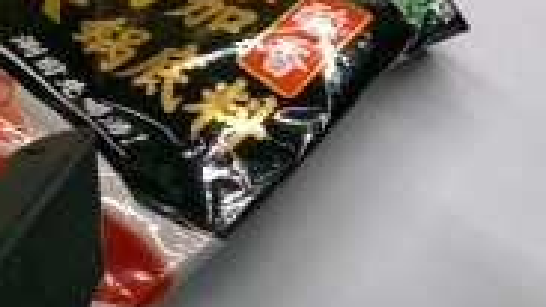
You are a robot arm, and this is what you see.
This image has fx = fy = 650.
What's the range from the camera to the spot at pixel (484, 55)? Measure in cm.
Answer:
20.3 cm
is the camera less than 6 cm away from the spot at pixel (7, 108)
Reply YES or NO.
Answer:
NO
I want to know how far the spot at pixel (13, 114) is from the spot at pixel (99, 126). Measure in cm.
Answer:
1.7 cm
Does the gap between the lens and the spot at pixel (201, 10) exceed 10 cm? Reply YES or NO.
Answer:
YES
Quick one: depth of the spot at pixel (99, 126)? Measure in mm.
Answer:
134 mm
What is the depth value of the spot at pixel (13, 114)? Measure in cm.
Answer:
12.7 cm
